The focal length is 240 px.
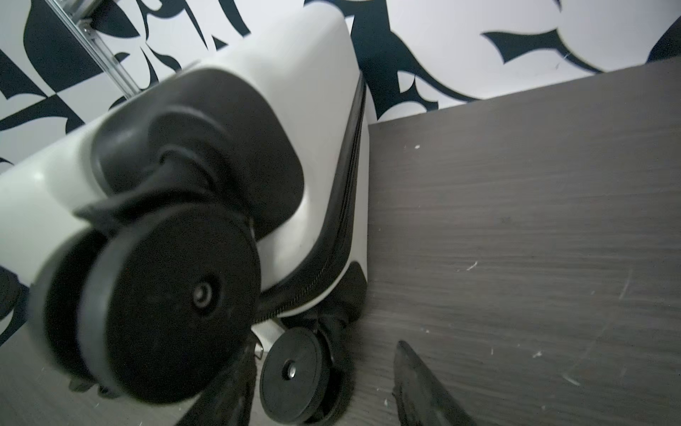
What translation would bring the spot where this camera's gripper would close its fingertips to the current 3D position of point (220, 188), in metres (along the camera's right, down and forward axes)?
(-0.042, -0.060, 0.003)

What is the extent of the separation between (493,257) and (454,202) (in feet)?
0.253

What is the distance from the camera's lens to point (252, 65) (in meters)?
0.118

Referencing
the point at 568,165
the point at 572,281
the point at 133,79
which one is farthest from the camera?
the point at 133,79

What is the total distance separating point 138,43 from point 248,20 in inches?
12.92

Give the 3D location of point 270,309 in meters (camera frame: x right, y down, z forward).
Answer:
(-0.030, 0.047, 0.127)

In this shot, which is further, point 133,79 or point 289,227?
point 133,79

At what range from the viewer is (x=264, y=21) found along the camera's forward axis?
18.35 inches

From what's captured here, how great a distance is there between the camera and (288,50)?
160mm

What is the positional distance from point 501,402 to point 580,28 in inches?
18.39

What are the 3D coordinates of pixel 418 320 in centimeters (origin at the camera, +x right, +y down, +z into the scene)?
(7.8, 8.5, 20.3)

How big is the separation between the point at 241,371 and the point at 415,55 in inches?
19.65

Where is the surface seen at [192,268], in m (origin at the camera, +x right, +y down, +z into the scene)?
(-0.042, 0.016, 0.075)

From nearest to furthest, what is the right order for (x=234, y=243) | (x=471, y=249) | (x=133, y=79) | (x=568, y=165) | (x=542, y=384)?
1. (x=234, y=243)
2. (x=542, y=384)
3. (x=471, y=249)
4. (x=568, y=165)
5. (x=133, y=79)

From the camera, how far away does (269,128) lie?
0.367 ft

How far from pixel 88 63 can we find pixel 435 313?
0.938 m

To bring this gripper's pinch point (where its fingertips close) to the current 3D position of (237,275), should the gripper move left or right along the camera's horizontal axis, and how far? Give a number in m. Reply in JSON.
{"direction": "left", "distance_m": 0.033}

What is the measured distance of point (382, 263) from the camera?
0.255 m

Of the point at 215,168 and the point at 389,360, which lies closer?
the point at 215,168

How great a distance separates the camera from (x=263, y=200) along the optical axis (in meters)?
0.114

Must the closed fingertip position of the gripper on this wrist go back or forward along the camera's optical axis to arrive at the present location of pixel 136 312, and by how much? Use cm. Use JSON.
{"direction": "back", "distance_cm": 3.2}

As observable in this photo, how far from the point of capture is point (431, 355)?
0.183 metres

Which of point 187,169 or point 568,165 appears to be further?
point 568,165

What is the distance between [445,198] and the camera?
0.285 meters

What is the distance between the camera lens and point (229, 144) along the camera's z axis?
0.098 meters

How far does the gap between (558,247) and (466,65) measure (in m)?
0.335

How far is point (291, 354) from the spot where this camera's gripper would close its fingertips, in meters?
0.089
